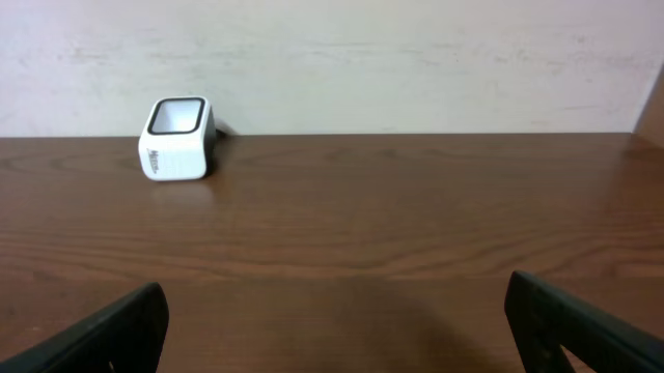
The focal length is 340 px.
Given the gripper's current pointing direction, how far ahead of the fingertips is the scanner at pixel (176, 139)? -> around 35.7 cm
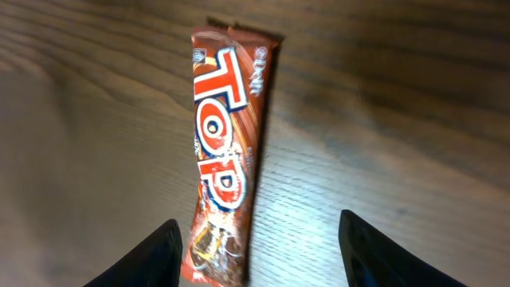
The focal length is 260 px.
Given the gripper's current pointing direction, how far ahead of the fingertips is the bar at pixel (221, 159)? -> around 5.7 cm
